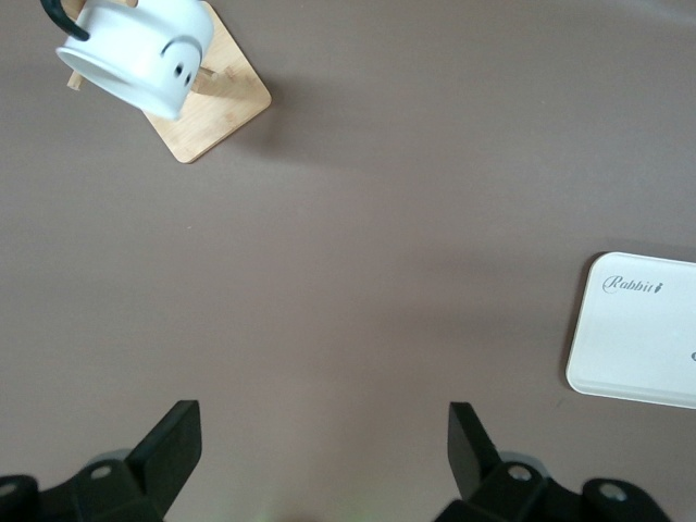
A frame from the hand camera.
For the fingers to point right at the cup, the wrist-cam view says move up.
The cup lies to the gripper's left.
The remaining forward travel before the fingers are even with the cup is 16.0 centimetres.
